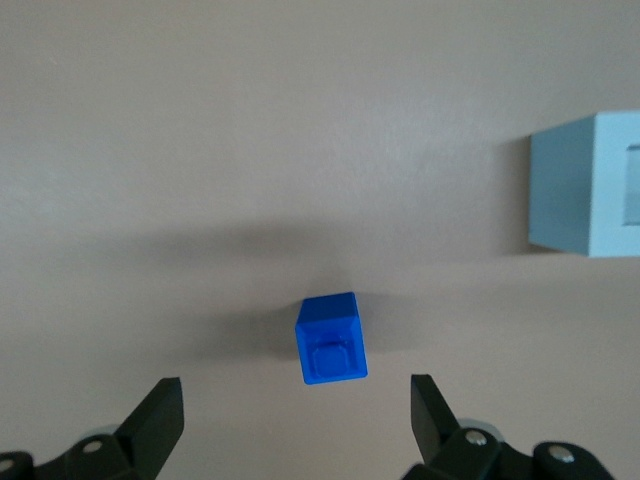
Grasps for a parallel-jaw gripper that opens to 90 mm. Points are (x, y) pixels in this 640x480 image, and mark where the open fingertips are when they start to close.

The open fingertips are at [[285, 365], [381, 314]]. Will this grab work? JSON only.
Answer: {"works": true}

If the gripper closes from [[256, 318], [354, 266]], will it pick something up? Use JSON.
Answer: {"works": false, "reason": "slips"}

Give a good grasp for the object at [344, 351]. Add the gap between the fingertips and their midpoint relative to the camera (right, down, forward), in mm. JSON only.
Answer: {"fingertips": [[287, 343], [376, 331]], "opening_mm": 67, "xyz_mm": [5, 72, 287]}

